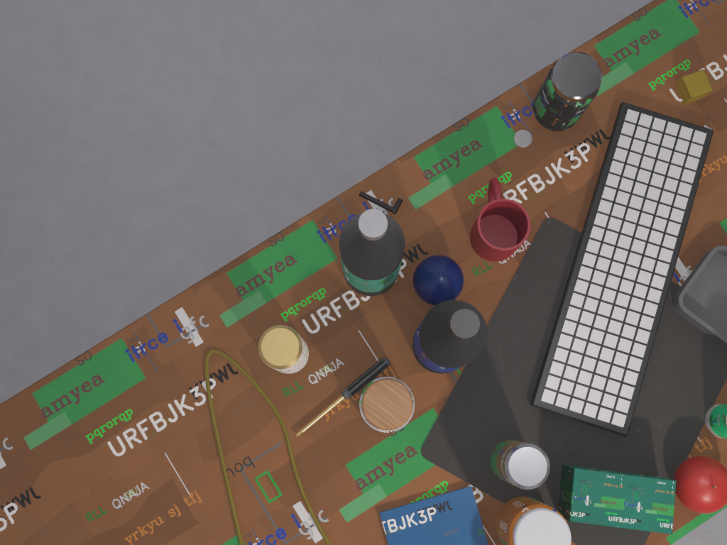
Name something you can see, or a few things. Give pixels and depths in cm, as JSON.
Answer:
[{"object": "ball", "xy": [438, 279], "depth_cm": 118.1}, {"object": "hex key", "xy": [382, 204], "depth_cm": 125.8}]

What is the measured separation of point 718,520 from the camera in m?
1.795

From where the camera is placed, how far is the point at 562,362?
1.216m

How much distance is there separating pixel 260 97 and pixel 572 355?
0.981 meters

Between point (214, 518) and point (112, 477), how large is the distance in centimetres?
14.4

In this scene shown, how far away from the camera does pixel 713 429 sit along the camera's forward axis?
119.8cm

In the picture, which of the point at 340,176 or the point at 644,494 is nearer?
the point at 644,494

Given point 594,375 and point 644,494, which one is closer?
point 644,494

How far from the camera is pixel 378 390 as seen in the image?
1.118 m

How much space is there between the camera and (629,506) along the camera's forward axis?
1133 millimetres

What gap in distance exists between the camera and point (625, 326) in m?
1.220

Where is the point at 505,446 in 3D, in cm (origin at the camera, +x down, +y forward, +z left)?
(21.5, 114.8, -17.5)

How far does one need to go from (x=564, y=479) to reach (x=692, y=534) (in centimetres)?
75.5

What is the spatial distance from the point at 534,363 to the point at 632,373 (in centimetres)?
12.5

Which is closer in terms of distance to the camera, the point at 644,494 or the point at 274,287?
the point at 644,494

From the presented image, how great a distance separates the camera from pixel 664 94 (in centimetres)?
128.7

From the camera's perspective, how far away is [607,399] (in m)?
1.206

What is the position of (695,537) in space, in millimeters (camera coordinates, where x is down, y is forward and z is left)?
(512, 1791, -641)
